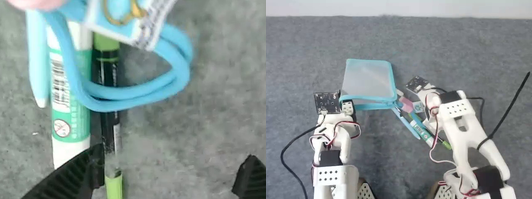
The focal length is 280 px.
### dist the light blue pen at <38, 55> to pixel <226, 54>?
Options: 5cm | 9cm
9cm

### dist pixel <170, 71> to pixel <135, 112>?
Options: 2cm | 6cm | 3cm
3cm

### dist pixel <34, 165> to pixel <24, 189>?
Options: 9cm | 1cm | 4cm | 2cm
2cm

### dist pixel <79, 193> to pixel <126, 131>?
Options: 7cm | 10cm
7cm

### Could you estimate how far pixel <226, 54> is from the camera?
Options: 7cm | 64cm | 31cm | 15cm
15cm

### How far into the scene is pixel <79, 193>, counting from the camera?
Options: 5cm | 1cm | 10cm | 2cm
10cm

### Checking: how far is the light blue pen at <38, 55> from my camera right now?
Options: 13cm | 2cm | 4cm | 7cm
13cm

### What distance separates pixel <170, 71> from the camera?
Options: 3cm | 8cm | 5cm | 14cm
14cm

